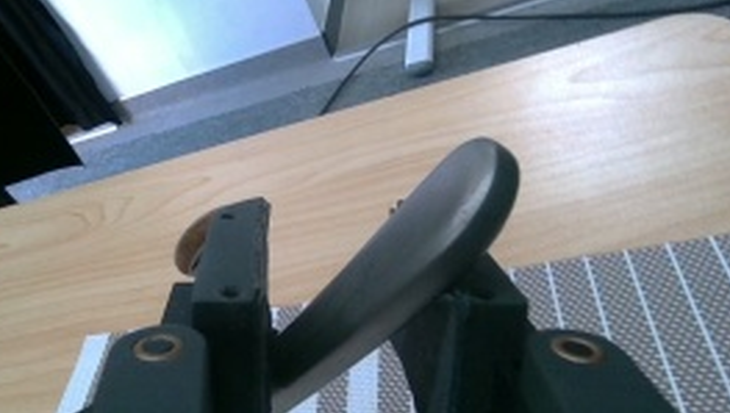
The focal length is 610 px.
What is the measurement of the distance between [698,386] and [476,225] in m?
0.144

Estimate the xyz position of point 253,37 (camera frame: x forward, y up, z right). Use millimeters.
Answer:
(1728, 490, -325)

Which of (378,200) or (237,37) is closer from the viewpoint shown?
(378,200)

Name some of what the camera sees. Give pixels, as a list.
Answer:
- dark handle (401, 264)

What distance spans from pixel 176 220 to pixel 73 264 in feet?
0.227

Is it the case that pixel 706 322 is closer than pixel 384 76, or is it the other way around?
pixel 706 322

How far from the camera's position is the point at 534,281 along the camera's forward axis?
226 millimetres

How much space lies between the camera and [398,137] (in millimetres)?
315

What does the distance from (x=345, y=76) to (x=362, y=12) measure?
32.9cm

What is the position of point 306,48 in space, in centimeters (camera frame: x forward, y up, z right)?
(171.4, 44.9, -17.0)

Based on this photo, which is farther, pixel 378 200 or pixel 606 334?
pixel 378 200

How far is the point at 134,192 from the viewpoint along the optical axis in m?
0.367

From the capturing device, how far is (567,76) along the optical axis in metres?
0.304

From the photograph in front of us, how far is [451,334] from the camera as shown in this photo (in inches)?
3.11

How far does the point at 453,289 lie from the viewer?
80mm

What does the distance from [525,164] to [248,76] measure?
1.621 m

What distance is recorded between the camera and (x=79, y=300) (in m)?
0.306

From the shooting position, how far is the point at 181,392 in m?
0.060
